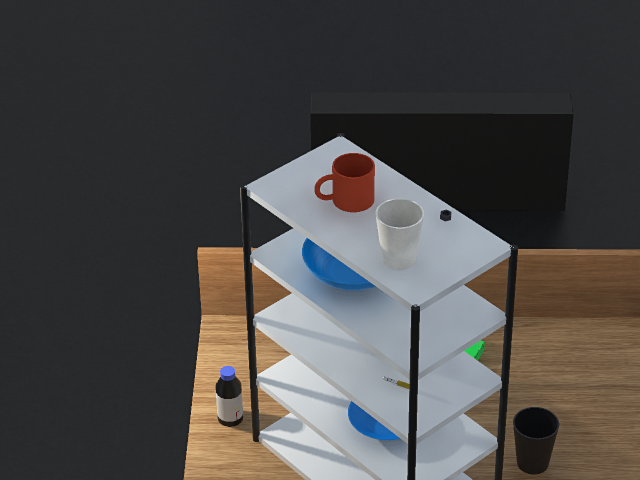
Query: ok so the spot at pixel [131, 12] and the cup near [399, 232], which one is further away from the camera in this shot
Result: The spot at pixel [131, 12]
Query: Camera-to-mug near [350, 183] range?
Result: 325 cm
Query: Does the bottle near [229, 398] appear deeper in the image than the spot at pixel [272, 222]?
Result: No
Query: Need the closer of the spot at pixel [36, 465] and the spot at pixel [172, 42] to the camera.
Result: The spot at pixel [36, 465]
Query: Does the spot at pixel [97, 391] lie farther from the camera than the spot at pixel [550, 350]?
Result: Yes
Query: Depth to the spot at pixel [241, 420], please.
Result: 380 cm
